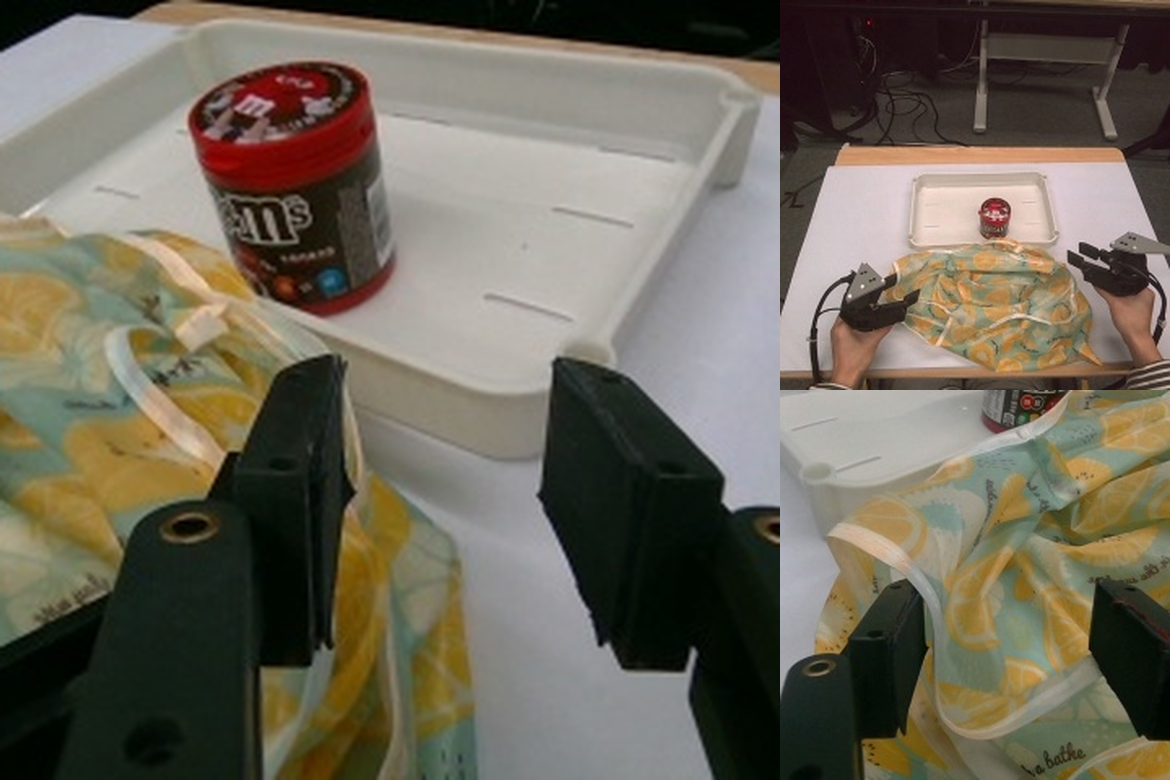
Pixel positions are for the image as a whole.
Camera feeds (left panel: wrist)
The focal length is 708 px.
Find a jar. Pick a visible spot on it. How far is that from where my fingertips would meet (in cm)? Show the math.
Where the fingertips would meet: pixel (441, 444), depth ≈ 11.2 cm
Jar: pixel (297, 180), depth ≈ 23.2 cm
Ahead = object depth - fingertip depth = 23.2 - 11.2 = 12.0 cm
Right of the fingertips ≈ -3.7 cm
Down from the fingertips ≈ -7.8 cm
Straight-line distance = √(ahead² + right² + down²) = √(12.0² + (-3.7)² + (-7.8)²) = 14.8 cm
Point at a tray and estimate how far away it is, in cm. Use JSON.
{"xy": [654, 112], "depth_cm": 31.7}
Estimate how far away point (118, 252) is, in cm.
21.4
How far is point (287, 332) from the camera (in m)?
0.180
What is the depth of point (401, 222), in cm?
31.4
